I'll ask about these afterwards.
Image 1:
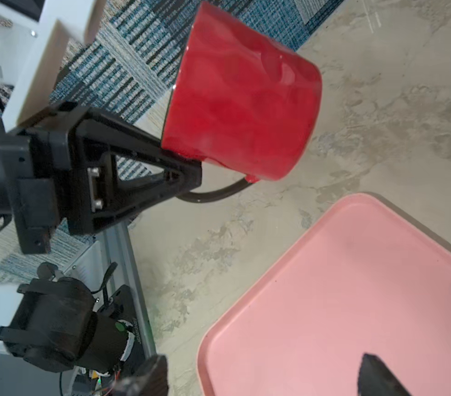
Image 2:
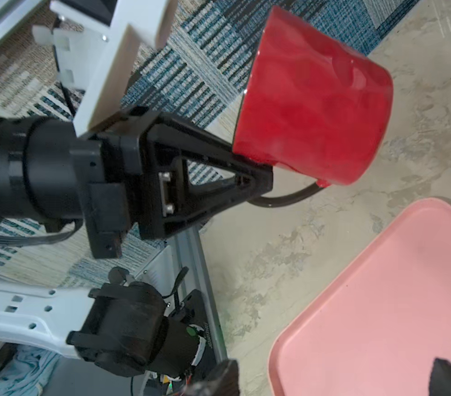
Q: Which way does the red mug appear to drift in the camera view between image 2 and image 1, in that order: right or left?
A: left
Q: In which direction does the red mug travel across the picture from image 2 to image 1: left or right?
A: left
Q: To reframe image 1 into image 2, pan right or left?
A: left
